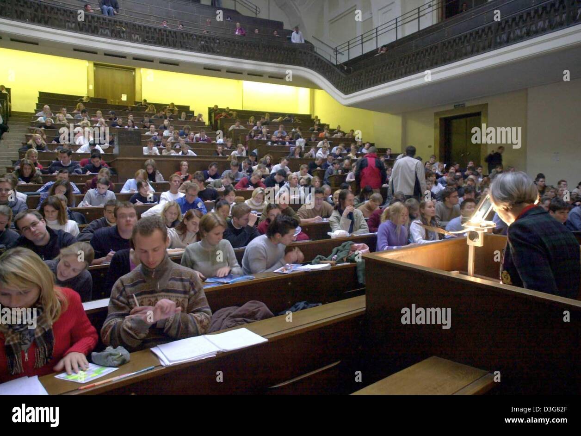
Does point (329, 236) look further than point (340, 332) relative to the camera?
Yes

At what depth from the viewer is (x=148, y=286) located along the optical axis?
6.27 feet

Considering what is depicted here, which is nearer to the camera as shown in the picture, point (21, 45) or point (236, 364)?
point (236, 364)

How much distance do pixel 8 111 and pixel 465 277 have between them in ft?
42.5

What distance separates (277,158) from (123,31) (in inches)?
234

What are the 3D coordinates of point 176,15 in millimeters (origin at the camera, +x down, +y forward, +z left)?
(-7019, 14225, 3971)

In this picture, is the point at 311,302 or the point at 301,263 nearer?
the point at 311,302

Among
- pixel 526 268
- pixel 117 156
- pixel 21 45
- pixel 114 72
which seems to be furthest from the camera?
pixel 114 72

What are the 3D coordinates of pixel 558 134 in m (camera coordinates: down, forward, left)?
(-1.92, 9.50, -6.18)

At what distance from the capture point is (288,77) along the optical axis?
546 inches

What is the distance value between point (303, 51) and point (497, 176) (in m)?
13.2

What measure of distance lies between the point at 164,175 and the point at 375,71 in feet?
20.9

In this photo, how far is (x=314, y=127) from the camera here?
14510 millimetres

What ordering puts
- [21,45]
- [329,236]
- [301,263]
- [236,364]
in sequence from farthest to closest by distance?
[21,45] > [329,236] > [301,263] > [236,364]

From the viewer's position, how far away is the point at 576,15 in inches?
265

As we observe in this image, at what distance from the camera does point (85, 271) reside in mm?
2495

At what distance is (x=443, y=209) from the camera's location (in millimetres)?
5270

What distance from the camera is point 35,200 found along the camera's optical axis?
5.81 meters

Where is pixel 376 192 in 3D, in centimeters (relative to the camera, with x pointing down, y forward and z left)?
(-43, 682, -142)

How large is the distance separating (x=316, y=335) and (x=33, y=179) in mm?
6107

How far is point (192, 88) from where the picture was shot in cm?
1707

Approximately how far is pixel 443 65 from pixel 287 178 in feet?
14.7

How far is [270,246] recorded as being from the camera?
11.0 ft
